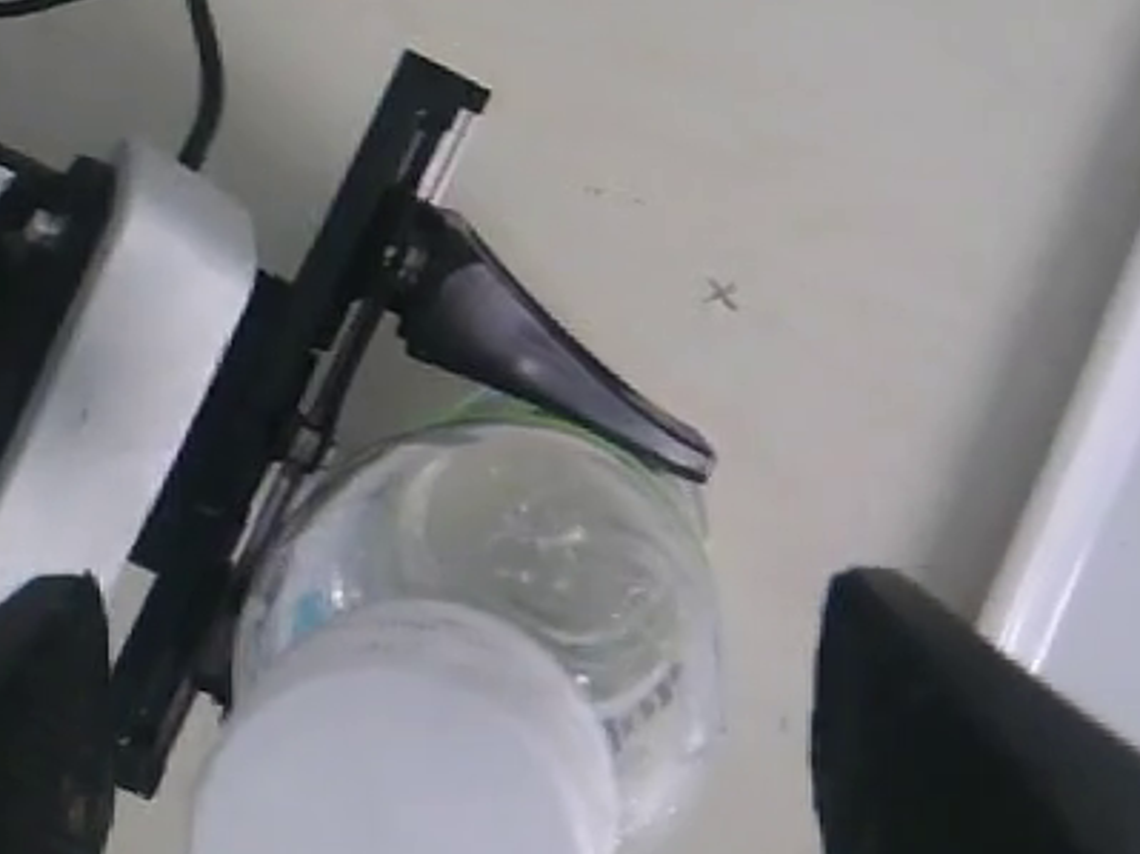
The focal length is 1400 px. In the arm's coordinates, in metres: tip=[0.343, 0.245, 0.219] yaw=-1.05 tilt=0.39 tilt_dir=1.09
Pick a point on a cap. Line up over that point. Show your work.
Cap: at (404, 815)
Spot straight below the gripper: (499, 631)
Error right in the image ≈ -0.007 m
Error up in the image ≈ -0.014 m
Image right, in the arm's axes = (cos(yaw), sin(yaw)) = (cos(-1.05), sin(-1.05)) = (0.498, -0.867)
Image up, in the arm's axes = (-sin(yaw), cos(yaw)) = (0.867, 0.498)
Move = error right × image right + error up × image up = -0.007 × (0.498, -0.867) + (-0.014) × (0.867, 0.498) = (-0.016, -0.001) m
Goal = tip + move = (0.343, 0.245) + (-0.016, -0.001) = (0.327, 0.244) m
Length of the move = √((-0.016)² + (-0.001)²) = 0.016 m
Lined up to begin with (within 0.02 m)? 0.016 < 0.02, so yes
